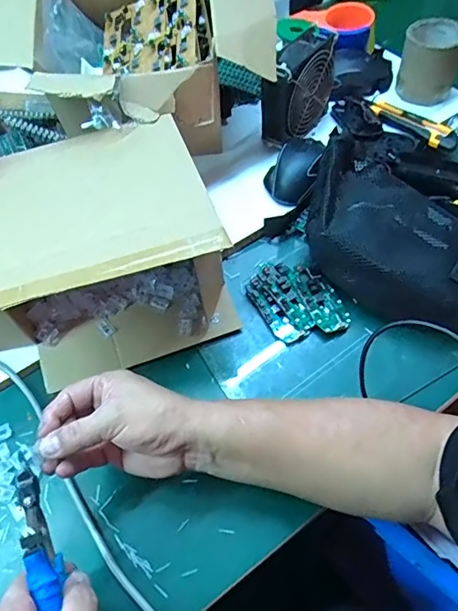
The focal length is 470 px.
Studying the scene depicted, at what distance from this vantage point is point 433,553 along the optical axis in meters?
0.463

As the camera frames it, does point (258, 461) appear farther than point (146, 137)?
No

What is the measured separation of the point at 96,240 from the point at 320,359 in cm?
26.4

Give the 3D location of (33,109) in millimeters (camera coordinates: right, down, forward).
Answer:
(-281, -283, 681)

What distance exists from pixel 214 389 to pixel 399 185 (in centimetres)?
32.0

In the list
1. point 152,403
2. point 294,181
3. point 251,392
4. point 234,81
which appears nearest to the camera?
point 152,403

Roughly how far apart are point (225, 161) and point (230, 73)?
164 mm

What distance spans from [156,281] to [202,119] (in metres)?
0.203

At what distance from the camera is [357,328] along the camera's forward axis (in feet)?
1.744

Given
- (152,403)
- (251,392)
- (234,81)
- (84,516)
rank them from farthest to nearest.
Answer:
1. (234,81)
2. (251,392)
3. (84,516)
4. (152,403)

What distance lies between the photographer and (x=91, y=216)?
1.492ft

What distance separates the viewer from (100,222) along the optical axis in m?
0.450

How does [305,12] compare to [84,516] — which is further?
[305,12]

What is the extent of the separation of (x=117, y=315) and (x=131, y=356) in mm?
52

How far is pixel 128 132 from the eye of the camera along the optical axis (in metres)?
0.531

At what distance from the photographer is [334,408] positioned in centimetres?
41.0

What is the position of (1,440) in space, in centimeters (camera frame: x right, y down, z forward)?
(-23.5, 14.0, 48.8)

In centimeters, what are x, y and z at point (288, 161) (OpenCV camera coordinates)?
(7.8, -18.8, 62.0)

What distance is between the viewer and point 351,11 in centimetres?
74.7

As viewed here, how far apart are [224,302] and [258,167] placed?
225 mm

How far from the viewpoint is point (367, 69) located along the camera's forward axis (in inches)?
28.87

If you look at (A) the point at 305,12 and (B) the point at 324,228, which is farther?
(A) the point at 305,12

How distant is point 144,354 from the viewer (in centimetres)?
52.9
